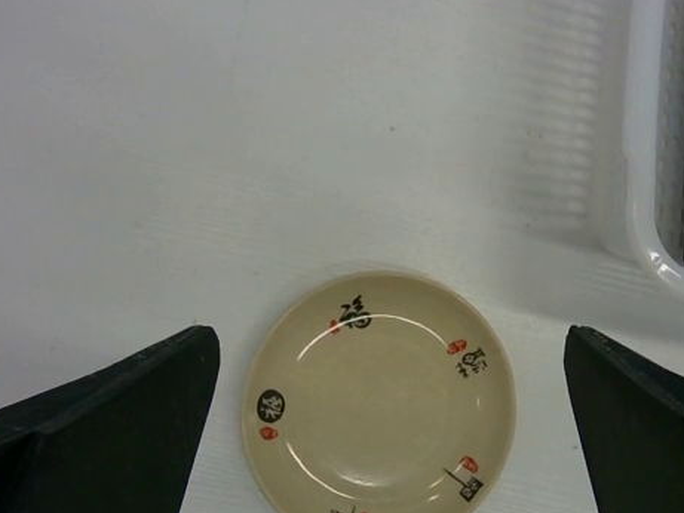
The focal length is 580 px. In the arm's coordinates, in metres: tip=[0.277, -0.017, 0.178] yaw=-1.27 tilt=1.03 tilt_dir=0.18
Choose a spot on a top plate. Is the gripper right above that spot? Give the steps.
Top plate: at (380, 408)
Going straight down, the gripper lands at: (338, 347)
Offset right in the picture ≈ 0.024 m
Offset up in the picture ≈ -0.035 m
Picture right, in the arm's axes = (cos(yaw), sin(yaw)) = (cos(-1.27), sin(-1.27)) = (0.296, -0.955)
Picture up, in the arm's axes = (-sin(yaw), cos(yaw)) = (0.955, 0.296)
Move = offset right × picture right + offset up × picture up = 0.024 × (0.296, -0.955) + (-0.035) × (0.955, 0.296) = (-0.026, -0.033) m
New position = tip + move = (0.277, -0.017) + (-0.026, -0.033) = (0.251, -0.050) m
Length of the move = √((-0.026)² + (-0.033)²) = 0.042 m
Lined up (within 0.02 m)? 0.042 ≥ 0.02, so no
